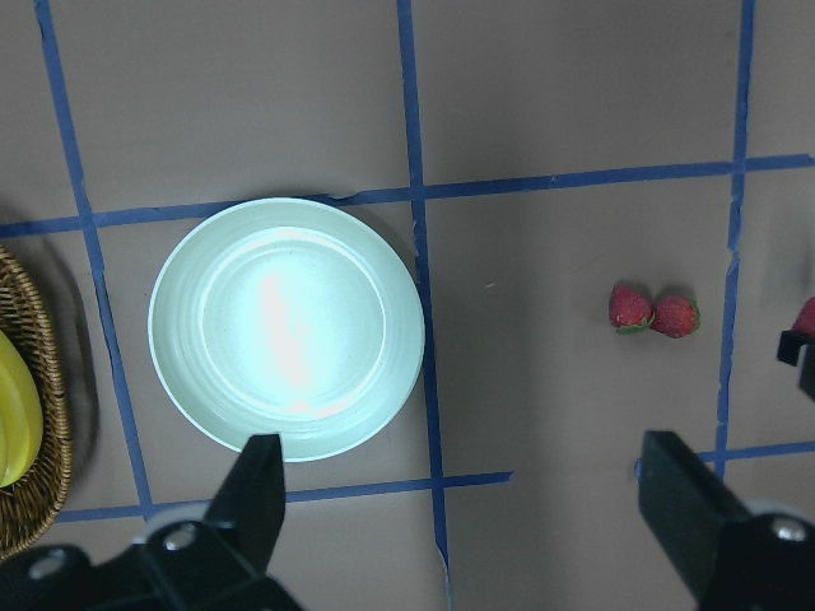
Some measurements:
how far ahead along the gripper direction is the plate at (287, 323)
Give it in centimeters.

About 28cm.

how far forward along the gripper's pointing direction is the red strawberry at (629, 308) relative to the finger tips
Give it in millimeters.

About 283mm.

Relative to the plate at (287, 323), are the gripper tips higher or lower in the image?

Lower.

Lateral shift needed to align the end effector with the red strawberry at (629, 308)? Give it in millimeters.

Right: 138mm.

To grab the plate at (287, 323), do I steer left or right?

Left.

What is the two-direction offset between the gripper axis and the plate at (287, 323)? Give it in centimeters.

Left: 12cm, down: 4cm.

